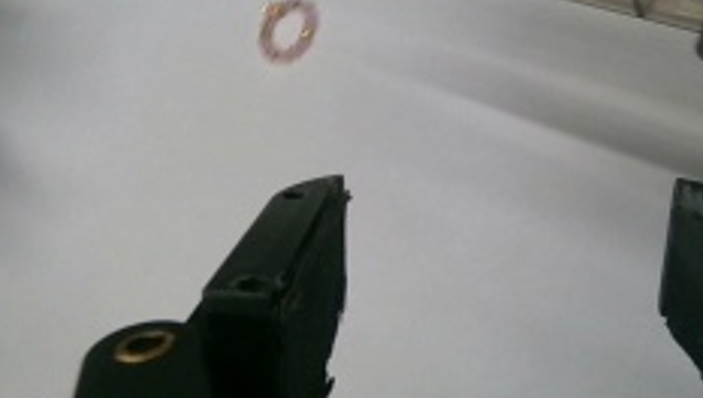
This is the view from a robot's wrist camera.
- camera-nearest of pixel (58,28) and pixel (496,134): Pixel (496,134)
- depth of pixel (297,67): 0.256 m
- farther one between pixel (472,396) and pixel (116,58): Pixel (116,58)
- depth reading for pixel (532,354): 0.180 m
